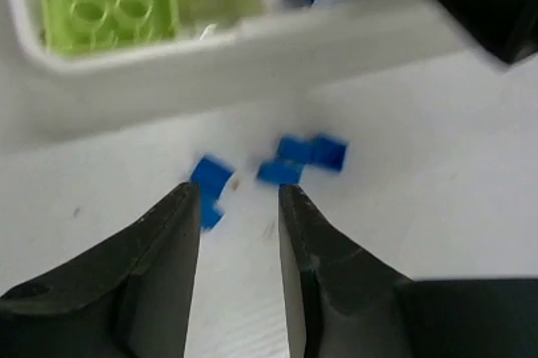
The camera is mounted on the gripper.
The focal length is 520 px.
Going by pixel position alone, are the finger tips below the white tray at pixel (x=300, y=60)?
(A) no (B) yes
B
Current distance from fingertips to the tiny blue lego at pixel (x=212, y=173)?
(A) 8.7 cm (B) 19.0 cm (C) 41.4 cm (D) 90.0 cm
A
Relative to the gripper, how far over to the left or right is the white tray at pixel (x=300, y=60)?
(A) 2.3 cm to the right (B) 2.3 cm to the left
A
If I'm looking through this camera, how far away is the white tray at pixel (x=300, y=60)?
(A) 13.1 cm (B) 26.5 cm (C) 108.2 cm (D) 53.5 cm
B
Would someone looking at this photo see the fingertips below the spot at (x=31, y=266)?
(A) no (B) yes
A
